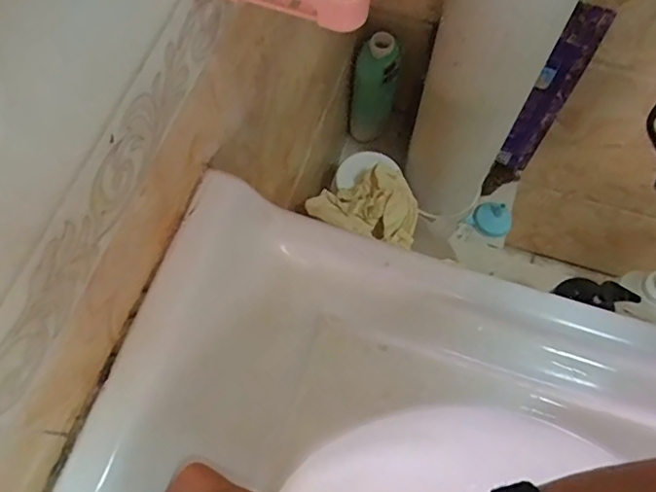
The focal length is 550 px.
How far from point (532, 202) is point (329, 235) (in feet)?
2.802

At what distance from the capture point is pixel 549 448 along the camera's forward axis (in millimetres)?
375

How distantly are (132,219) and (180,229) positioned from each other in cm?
5.7

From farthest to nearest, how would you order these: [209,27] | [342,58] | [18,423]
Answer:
[342,58], [209,27], [18,423]

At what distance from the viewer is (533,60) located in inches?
21.54

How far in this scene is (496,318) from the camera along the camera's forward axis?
367mm

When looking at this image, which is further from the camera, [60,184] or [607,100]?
[607,100]

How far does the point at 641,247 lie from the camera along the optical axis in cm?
112.3

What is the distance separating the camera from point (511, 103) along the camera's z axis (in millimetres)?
624

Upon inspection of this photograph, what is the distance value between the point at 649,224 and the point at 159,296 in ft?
3.327

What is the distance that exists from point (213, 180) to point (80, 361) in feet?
0.449

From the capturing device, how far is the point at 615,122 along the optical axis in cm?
86.3

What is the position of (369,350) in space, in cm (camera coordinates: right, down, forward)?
(2.9, 7.2, 38.1)

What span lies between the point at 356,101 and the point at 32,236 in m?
0.682

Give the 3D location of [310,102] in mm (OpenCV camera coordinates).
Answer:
(-19, -156, 602)

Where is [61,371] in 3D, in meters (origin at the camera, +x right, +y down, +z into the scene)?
(-0.132, 0.063, 0.275)

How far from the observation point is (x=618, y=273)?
1234 mm

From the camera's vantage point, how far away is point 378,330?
0.380 m

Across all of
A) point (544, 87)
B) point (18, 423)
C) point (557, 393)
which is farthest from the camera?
point (544, 87)

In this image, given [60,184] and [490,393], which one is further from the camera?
[490,393]

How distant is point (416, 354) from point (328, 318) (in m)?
0.065

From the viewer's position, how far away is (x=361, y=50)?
0.750m
